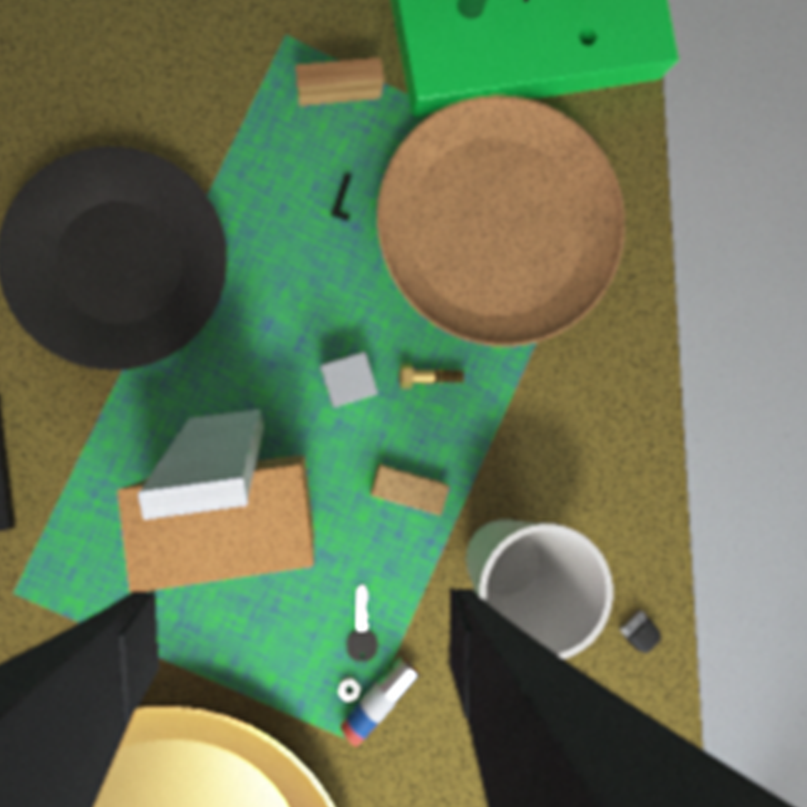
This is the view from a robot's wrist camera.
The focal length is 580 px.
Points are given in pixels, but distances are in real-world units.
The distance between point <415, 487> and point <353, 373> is 9.3 centimeters.
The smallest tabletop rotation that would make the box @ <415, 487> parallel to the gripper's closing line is 17°.
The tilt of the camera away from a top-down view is 8°.
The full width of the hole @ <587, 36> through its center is 1.3 centimeters.
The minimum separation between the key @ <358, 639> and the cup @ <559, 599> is 7.6 centimeters.
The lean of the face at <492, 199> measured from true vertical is 90°.
